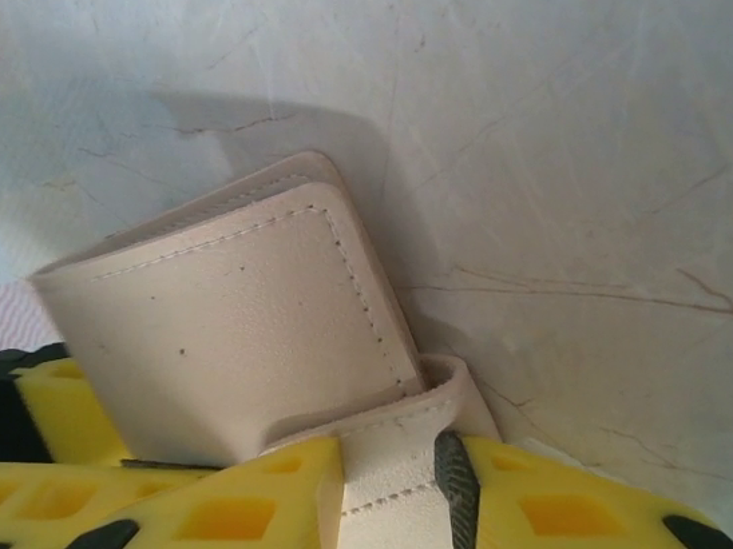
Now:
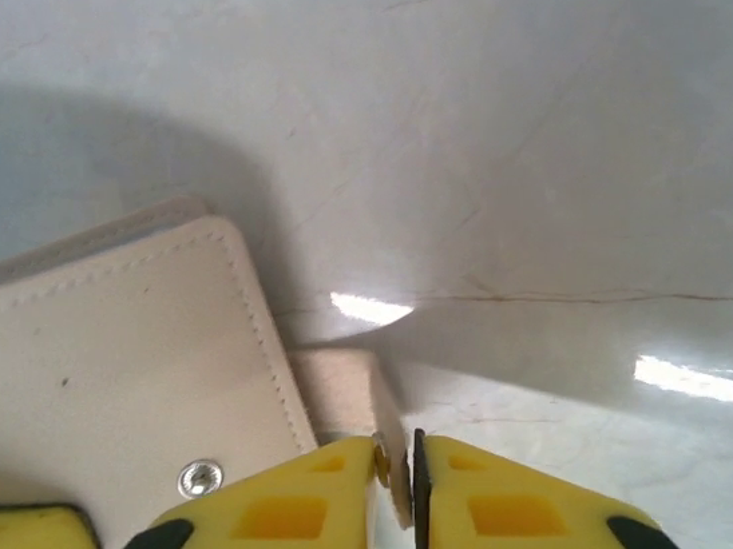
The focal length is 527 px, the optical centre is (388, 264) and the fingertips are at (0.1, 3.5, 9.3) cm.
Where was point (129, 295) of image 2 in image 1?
[224, 272]
